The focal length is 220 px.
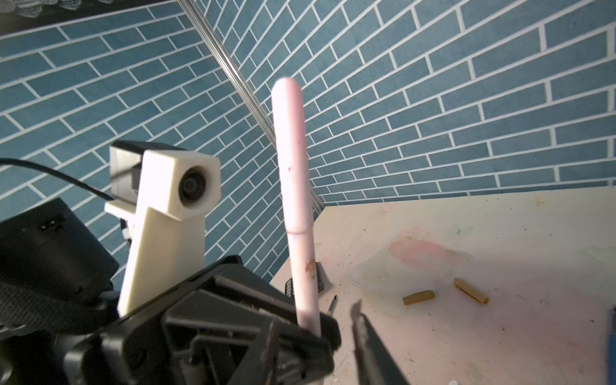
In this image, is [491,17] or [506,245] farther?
[506,245]

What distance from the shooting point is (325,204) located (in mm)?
970

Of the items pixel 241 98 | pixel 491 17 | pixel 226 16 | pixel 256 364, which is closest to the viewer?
pixel 256 364

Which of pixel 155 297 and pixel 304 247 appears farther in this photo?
pixel 155 297

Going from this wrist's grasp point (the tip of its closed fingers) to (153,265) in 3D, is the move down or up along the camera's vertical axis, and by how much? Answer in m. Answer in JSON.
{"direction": "up", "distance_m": 0.020}

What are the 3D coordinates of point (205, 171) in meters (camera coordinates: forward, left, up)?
(0.108, 0.054, 0.014)

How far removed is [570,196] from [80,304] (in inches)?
27.04

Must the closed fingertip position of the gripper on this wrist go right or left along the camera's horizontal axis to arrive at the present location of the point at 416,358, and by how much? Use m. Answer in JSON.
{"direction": "right", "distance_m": 0.171}

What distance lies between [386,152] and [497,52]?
0.960 ft

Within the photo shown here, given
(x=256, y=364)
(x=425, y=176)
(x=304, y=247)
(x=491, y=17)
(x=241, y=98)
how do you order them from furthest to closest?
(x=241, y=98) > (x=425, y=176) > (x=491, y=17) > (x=304, y=247) > (x=256, y=364)

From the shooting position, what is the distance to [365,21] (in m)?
0.454

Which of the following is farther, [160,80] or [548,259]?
[160,80]

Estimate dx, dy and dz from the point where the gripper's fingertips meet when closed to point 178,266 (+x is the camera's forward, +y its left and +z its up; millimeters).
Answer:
(31, 77, 15)

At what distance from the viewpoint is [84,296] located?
0.403 feet

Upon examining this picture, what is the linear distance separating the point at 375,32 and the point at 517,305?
0.532 meters

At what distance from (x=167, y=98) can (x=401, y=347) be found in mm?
825

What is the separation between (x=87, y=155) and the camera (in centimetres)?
52.1

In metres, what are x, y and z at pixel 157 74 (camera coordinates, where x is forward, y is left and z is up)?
(0.624, 0.450, 0.342)

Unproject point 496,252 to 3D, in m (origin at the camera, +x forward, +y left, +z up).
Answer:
(0.412, -0.347, -0.090)

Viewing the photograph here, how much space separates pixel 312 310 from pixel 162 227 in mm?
82

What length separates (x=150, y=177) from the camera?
0.095 m

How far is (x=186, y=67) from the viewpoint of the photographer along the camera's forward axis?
2.217ft

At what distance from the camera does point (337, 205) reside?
883 mm

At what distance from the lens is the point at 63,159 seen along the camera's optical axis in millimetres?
494

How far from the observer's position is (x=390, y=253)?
55.2 cm

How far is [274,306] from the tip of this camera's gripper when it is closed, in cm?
2.6
